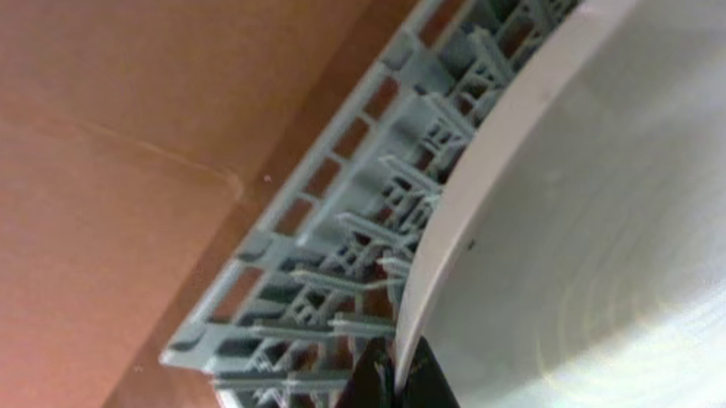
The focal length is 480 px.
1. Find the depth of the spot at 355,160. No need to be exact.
Somewhere near 39 cm.
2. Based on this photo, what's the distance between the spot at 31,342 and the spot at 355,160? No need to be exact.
Approximately 38 cm.
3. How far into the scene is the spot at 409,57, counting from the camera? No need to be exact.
Looks like 37 cm.
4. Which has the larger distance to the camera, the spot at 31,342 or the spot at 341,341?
The spot at 31,342.
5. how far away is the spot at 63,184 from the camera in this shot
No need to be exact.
43 cm from the camera.
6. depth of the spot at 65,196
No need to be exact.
Estimated at 44 cm.
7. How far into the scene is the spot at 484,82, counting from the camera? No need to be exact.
Looks like 38 cm.
